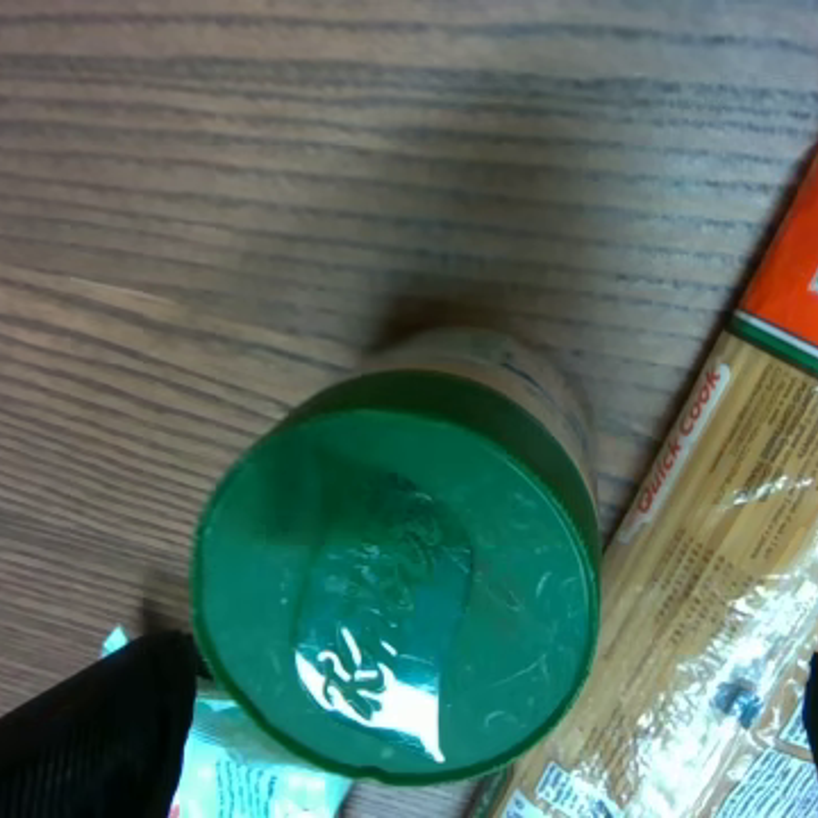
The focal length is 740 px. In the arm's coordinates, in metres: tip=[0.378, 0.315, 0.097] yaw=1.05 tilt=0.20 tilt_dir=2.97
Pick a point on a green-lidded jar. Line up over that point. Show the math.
Green-lidded jar: pixel (398, 544)
Spot straight below the gripper: (507, 607)
Error right in the picture ≈ -0.016 m
Error up in the picture ≈ 0.009 m
Picture right, in the arm's axes = (cos(yaw), sin(yaw)) = (cos(1.05), sin(1.05)) = (0.498, 0.867)
Picture up, in the arm's axes = (-sin(yaw), cos(yaw)) = (-0.867, 0.498)
Move = error right × picture right + error up × picture up = -0.016 × (0.498, 0.867) + 0.009 × (-0.867, 0.498) = (-0.016, -0.009) m
New position = tip + move = (0.378, 0.315) + (-0.016, -0.009) = (0.362, 0.306) m
Length of the move = √((-0.016)² + (-0.009)²) = 0.018 m
Lined up before moving (within 0.02 m)? 0.018 < 0.02, so yes
